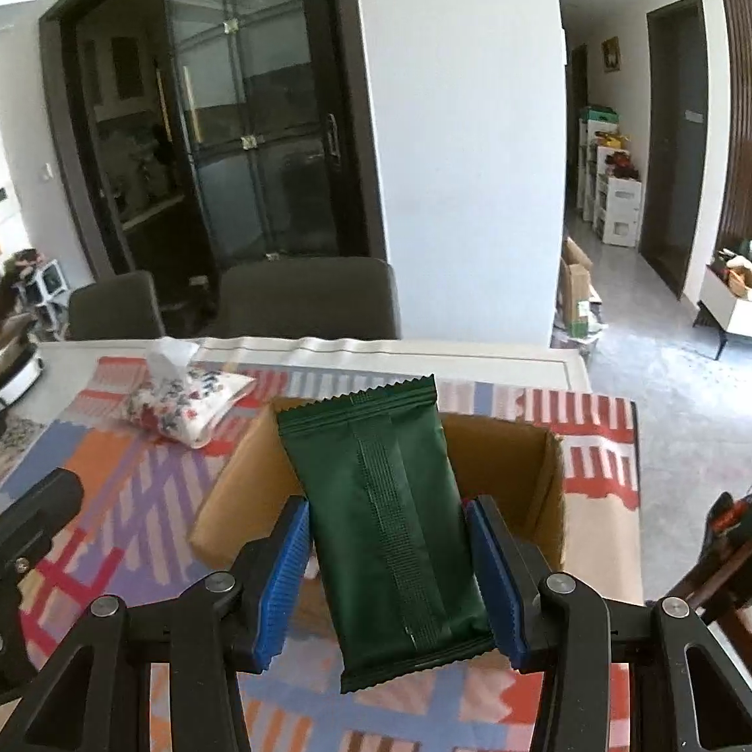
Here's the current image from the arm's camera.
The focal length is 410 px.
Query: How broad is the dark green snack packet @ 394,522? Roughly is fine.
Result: about 44 mm
